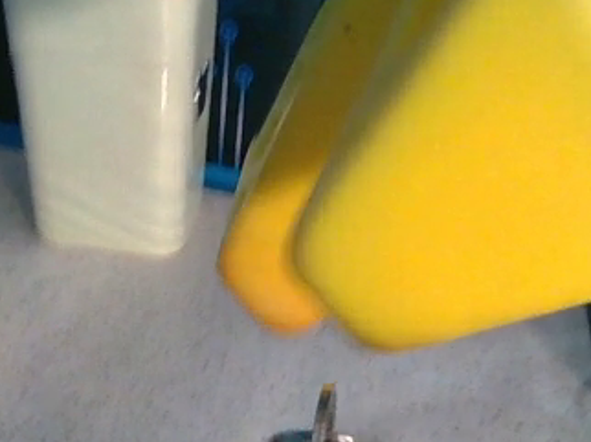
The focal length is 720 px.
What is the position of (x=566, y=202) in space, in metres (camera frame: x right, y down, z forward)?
(0.021, -0.001, 0.057)

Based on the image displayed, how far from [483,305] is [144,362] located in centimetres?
40.6

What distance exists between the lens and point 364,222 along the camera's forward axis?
0.205 ft

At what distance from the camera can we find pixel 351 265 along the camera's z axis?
2.52 inches

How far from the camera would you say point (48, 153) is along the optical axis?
526 millimetres

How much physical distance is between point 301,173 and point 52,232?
49.1 centimetres

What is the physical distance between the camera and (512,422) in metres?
0.427

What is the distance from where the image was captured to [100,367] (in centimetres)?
43.5

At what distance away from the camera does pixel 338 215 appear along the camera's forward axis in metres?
0.063

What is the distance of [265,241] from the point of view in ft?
0.339

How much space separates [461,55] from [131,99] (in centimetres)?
46.7

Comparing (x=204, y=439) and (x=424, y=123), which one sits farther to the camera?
(x=204, y=439)

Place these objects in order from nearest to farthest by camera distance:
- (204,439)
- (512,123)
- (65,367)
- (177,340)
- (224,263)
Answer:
(512,123) < (224,263) < (204,439) < (65,367) < (177,340)

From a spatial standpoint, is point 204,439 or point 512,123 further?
point 204,439

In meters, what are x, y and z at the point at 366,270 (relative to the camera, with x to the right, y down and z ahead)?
(0.006, 0.004, 0.064)

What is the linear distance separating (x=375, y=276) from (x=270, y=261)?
4.1cm

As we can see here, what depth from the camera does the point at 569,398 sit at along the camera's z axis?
0.453m

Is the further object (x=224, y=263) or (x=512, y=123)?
(x=224, y=263)

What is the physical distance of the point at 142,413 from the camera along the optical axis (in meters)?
0.402

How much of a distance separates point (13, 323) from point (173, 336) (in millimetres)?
104

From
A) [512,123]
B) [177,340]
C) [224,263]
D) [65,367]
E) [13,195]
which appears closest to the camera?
[512,123]

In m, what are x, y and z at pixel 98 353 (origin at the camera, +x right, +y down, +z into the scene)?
(-0.125, 0.084, 0.448)

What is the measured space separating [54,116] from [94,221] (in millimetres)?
83
